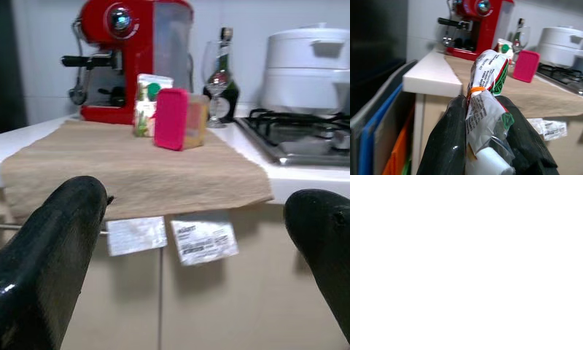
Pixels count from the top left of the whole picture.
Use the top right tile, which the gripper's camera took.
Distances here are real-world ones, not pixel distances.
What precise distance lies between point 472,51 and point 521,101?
1.293 feet

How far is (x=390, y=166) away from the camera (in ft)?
1.181

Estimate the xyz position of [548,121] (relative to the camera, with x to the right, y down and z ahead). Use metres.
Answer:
(0.209, 0.085, 0.380)

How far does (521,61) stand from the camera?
0.461 meters

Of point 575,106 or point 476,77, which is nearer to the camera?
point 476,77

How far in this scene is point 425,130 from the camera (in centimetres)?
38.1

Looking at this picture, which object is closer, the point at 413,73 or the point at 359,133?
the point at 359,133

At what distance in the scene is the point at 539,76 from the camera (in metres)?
0.642

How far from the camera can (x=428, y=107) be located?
14.00 inches

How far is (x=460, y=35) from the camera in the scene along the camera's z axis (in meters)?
0.815

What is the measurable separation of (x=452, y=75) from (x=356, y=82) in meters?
0.232

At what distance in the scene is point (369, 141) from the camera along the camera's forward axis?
26.6 centimetres

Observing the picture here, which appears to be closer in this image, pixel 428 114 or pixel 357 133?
pixel 357 133

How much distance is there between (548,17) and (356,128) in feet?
3.362

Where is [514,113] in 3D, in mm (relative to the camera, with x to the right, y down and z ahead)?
(22, 11, 69)

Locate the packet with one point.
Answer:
(487, 98)

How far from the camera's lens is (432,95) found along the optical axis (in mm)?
342

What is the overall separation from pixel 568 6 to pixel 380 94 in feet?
3.486
